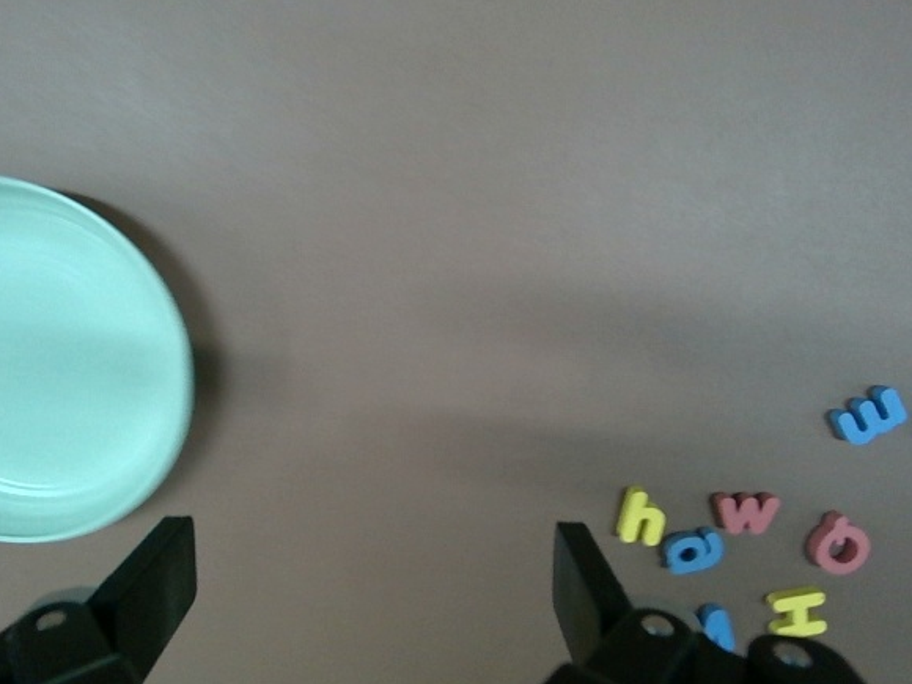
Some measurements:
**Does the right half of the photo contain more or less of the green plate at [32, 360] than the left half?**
less

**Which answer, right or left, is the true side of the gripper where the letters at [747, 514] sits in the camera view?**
right

